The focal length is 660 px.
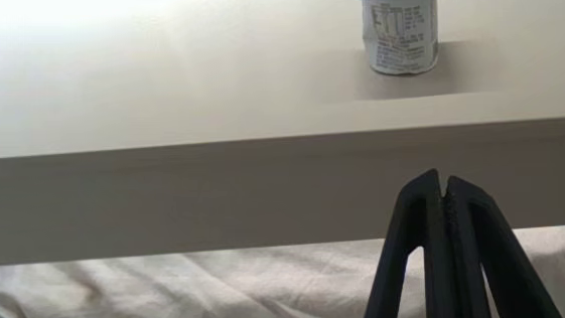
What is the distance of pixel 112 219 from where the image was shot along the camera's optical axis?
0.47 meters

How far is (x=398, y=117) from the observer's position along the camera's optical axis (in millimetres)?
407

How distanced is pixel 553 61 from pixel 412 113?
0.11 meters

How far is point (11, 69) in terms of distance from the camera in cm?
52.9

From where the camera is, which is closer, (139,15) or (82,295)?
(139,15)

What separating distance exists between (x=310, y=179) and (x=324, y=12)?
6.49 inches

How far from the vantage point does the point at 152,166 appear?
1.421ft

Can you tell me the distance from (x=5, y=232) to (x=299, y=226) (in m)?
0.20

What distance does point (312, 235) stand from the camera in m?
0.47

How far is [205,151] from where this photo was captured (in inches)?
16.58

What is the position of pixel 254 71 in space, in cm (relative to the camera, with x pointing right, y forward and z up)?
(-1.8, 47.7, 6.0)

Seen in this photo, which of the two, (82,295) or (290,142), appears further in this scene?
(82,295)

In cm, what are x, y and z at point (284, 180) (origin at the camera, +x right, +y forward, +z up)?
(0.2, 43.2, -1.4)

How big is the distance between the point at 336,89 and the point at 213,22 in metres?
0.15

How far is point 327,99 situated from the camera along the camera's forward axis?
43.5cm

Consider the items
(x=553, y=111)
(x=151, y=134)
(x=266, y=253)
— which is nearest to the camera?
(x=553, y=111)

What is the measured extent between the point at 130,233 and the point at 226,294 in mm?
288

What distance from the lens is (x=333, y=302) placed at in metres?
0.71

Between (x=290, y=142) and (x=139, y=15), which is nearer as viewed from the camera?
(x=290, y=142)

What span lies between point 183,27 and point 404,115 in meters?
0.22

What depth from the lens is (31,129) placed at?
1.505 ft

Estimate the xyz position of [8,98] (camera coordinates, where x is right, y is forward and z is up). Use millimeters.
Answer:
(-187, 497, 40)

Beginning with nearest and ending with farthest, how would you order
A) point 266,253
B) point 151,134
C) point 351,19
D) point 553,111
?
point 553,111
point 151,134
point 351,19
point 266,253
